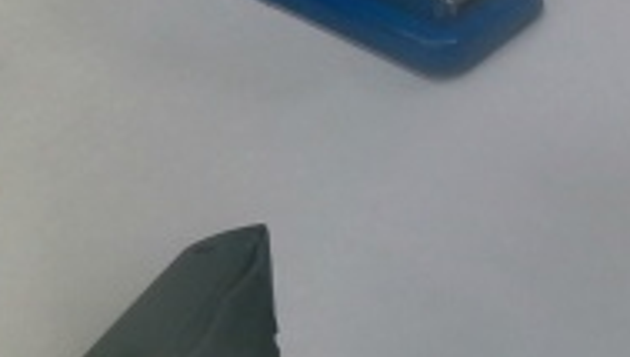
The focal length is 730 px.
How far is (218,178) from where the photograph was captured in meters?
0.20

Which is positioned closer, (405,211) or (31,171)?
(405,211)

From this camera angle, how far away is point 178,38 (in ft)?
0.82

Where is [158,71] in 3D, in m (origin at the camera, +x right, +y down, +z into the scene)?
(-0.047, -0.032, 0.237)

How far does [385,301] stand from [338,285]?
1.2 cm

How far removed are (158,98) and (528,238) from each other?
121mm

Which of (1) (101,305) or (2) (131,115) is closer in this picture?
(1) (101,305)

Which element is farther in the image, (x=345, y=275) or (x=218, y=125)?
(x=218, y=125)

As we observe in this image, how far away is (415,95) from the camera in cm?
20.5

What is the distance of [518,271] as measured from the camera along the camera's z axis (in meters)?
0.16

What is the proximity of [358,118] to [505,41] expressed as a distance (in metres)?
0.05

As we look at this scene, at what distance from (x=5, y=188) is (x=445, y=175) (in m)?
0.12

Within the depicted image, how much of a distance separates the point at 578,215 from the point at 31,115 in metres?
0.16

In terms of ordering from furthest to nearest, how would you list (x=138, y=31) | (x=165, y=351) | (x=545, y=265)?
(x=138, y=31)
(x=545, y=265)
(x=165, y=351)

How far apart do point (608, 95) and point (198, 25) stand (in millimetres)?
135

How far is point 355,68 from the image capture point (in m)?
0.22

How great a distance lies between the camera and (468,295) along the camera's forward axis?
0.508 ft

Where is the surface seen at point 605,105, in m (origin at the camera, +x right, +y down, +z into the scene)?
(0.077, -0.020, 0.186)

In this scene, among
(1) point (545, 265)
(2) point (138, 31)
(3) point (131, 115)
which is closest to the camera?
(1) point (545, 265)

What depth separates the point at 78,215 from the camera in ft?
0.66

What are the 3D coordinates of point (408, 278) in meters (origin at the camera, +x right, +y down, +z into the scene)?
(0.021, 0.023, 0.162)

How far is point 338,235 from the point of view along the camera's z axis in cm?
17.6

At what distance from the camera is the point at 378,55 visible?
0.22m
